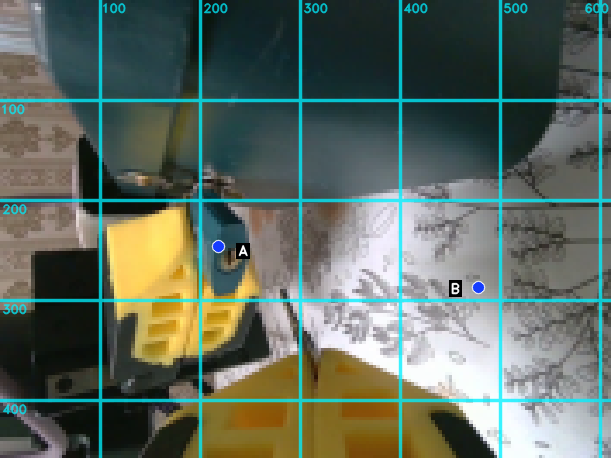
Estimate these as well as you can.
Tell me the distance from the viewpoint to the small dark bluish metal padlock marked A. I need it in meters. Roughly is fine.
about 0.10 meters

